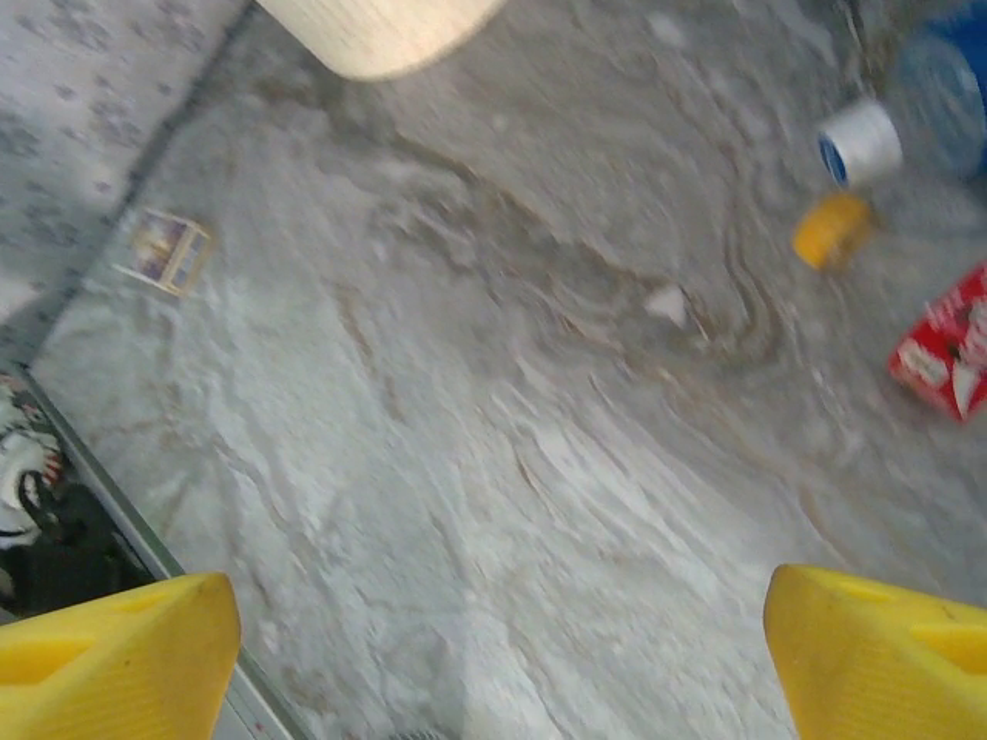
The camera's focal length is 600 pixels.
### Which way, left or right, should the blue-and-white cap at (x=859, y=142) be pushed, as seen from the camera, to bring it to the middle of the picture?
left

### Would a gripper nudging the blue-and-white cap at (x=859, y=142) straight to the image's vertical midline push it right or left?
left

